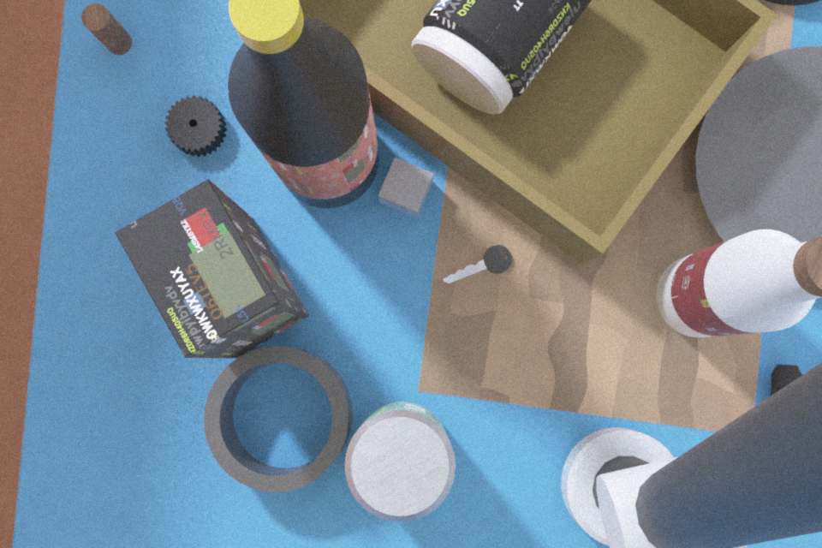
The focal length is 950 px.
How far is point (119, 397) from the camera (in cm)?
68.9
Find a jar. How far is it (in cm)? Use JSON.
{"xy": [491, 45], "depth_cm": 62.1}
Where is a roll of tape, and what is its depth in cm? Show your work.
Pixel: (229, 438)
Edges: (224, 470), (330, 364)
Span in the image = √((330 - 224)² + (470 - 364)²) = 150 px
Actual span ≈ 10.0 cm
Depth = focal length · actual span / span in the image = 950 · 10.0 / 150 = 63.3 cm
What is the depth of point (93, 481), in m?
0.683
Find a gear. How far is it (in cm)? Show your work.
Pixel: (195, 126)
Edges: (175, 105), (216, 146)
Span in the image = √((216 - 175)² + (146 - 105)²) = 58 px
Actual span ≈ 4.1 cm
Depth = focal length · actual span / span in the image = 950 · 4.1 / 58 = 67.2 cm
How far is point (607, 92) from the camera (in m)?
0.704
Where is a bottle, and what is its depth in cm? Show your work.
Pixel: (303, 102)
Edges: (233, 112), (368, 89)
Span in the image = √((368 - 233)² + (112 - 89)²) = 137 px
Actual span ≈ 7.4 cm
Depth = focal length · actual span / span in the image = 950 · 7.4 / 137 = 51.3 cm
